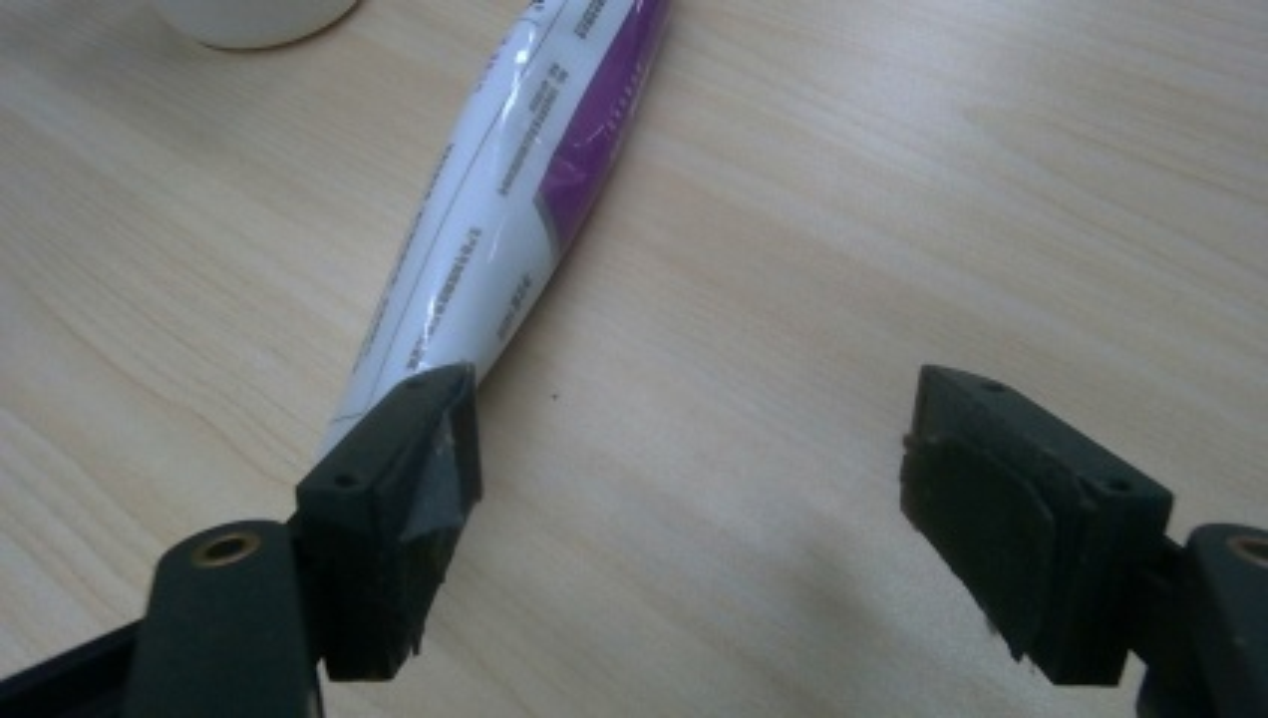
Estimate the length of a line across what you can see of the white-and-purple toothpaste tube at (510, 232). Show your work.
Actual span ~ 3.1 cm
Edge pixels: (425, 192), (560, 255)
Apparent span = sqrt((560 - 425)**2 + (255 - 192)**2) = 149 px
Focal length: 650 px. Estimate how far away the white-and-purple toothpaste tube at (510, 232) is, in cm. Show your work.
Depth = focal length * actual span / apparent span = 650 * 3.1 / 149 = 13.5 cm
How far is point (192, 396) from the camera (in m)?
0.149
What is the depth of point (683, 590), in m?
0.125
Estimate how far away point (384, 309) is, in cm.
12.9
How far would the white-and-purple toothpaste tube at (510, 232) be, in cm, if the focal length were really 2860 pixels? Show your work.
Depth = focal length * actual span / apparent span = 2860 * 3.1 / 149 = 59.5 cm
